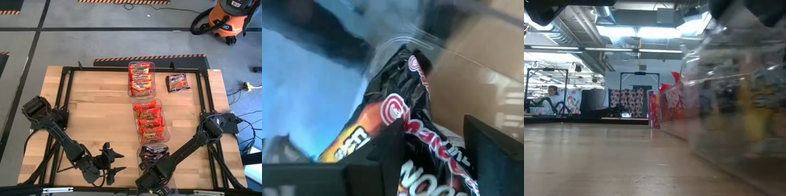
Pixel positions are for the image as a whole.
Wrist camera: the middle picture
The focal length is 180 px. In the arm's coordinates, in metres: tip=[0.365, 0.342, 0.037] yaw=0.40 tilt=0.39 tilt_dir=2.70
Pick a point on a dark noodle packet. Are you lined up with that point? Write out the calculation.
Dark noodle packet: at (422, 151)
Spot straight below the gripper: (430, 129)
Offset right in the picture ≈ -0.001 m
Offset up in the picture ≈ -0.007 m
Picture right, in the arm's axes = (cos(yaw), sin(yaw)) = (cos(0.40), sin(0.40)) = (0.921, 0.389)
Picture up, in the arm's axes = (-sin(yaw), cos(yaw)) = (-0.389, 0.921)
Move = offset right · picture right + offset up · picture up = -0.001 · (0.921, 0.389) + (-0.007) · (-0.389, 0.921) = (0.002, -0.007) m
Goal = tip + move = (0.365, 0.342) + (0.002, -0.007) = (0.367, 0.335) m
Length of the move = √(0.002² + (-0.007)²) = 0.007 m
Lined up (within 0.02 m)? 0.007 < 0.02, so yes
